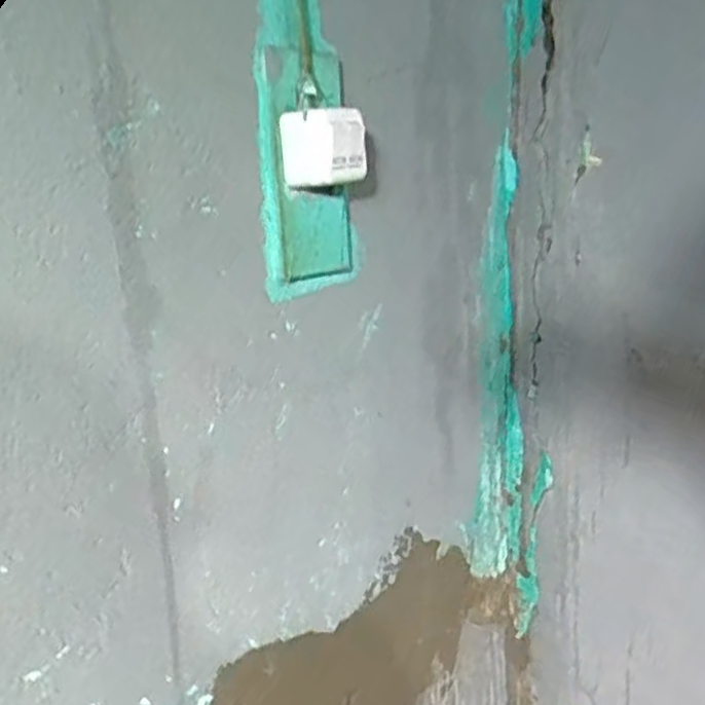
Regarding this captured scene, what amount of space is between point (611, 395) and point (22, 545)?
2.020 ft

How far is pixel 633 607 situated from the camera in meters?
0.863

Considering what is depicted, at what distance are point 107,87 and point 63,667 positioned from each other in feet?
1.310

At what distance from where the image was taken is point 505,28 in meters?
0.865

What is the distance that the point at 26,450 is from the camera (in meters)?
0.483

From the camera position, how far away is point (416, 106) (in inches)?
30.24

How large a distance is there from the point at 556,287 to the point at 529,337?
2.81 inches

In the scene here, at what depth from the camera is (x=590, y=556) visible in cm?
88.3

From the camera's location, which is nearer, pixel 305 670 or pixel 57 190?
pixel 57 190

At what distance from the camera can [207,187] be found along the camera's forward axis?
1.867ft

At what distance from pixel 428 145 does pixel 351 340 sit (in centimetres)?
23.4

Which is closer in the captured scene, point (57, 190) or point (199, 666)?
point (57, 190)

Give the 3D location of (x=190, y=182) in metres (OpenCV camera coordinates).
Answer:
(-0.121, -0.127, 0.558)

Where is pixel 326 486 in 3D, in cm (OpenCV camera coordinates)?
(-2.5, 12.9, 71.9)

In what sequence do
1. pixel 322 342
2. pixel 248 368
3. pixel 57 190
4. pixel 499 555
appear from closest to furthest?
1. pixel 57 190
2. pixel 248 368
3. pixel 322 342
4. pixel 499 555

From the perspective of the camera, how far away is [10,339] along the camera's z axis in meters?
0.466

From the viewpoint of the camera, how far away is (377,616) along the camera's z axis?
0.785m

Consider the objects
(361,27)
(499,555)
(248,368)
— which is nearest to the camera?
(248,368)

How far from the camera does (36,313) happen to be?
47.7 centimetres

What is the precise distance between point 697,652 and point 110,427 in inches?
26.89

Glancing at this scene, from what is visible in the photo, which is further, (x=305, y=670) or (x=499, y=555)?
(x=499, y=555)

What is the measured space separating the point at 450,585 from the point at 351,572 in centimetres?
18.0

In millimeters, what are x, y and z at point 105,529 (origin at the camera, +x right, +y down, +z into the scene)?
(-176, 126, 532)
